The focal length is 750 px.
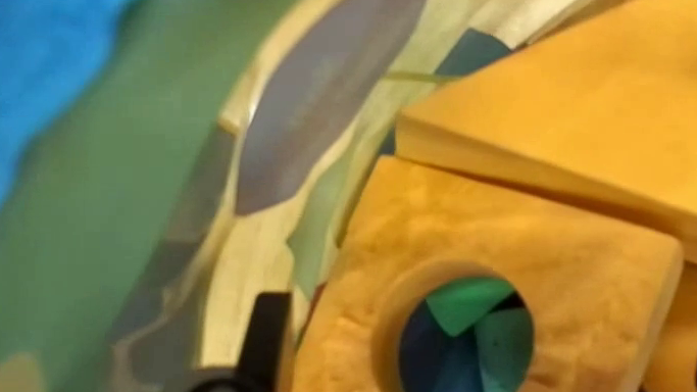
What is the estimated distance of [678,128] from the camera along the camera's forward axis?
0.527 feet

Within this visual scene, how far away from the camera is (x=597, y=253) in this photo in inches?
6.21

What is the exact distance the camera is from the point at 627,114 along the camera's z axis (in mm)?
164

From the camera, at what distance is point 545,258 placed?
16.1 cm

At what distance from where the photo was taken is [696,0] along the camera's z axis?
17.1 centimetres
